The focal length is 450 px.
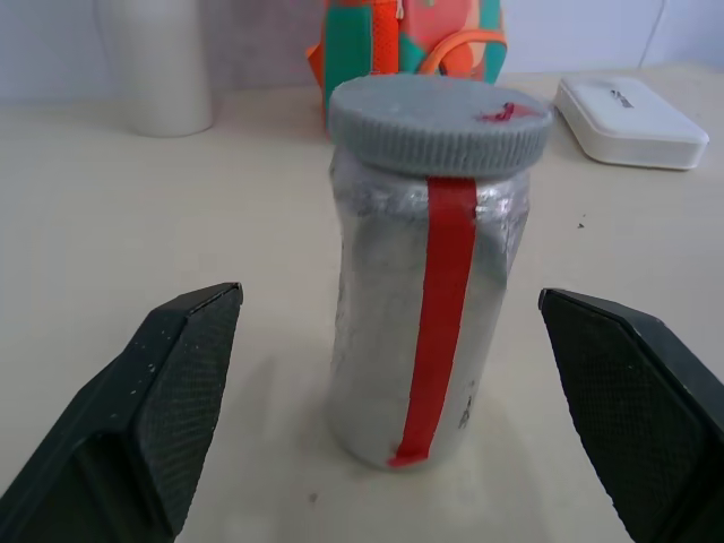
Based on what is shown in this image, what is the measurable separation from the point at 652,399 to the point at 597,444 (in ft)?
0.057

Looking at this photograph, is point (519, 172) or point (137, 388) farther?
point (519, 172)

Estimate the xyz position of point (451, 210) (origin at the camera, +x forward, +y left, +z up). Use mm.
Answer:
(84, -17, 12)

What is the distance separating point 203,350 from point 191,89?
35.4 cm

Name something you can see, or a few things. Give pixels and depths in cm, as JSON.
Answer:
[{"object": "grey lid", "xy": [439, 122], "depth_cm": 8.1}]

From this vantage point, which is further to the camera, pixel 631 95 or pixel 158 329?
pixel 631 95

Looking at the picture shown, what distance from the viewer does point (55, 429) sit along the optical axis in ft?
0.189

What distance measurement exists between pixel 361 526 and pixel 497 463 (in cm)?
4.5

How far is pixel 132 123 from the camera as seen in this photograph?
37.9 centimetres

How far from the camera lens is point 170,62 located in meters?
0.351

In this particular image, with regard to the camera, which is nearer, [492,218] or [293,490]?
[492,218]

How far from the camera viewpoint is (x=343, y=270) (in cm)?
10.7

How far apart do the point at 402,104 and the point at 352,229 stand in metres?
0.027

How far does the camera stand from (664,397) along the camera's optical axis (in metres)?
0.063

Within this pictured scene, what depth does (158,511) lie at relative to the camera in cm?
6.3

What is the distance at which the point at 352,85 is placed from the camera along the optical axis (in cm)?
10.0

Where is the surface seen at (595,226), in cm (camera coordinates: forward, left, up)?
(25.2, -13.4, 2.7)

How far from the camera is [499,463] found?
0.133 meters
